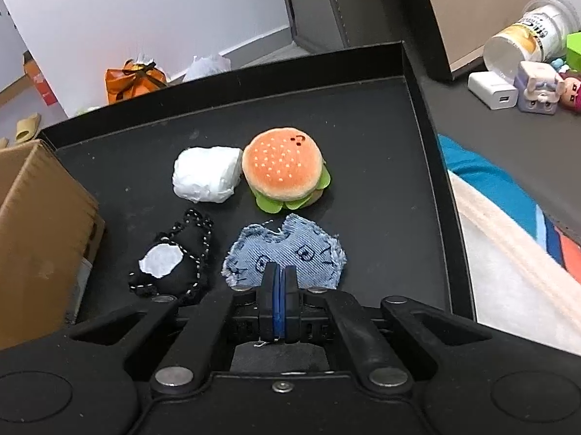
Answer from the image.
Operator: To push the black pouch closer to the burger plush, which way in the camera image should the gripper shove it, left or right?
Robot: right
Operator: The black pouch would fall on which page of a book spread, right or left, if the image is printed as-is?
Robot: left
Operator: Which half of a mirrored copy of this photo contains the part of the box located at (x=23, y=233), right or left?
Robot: right
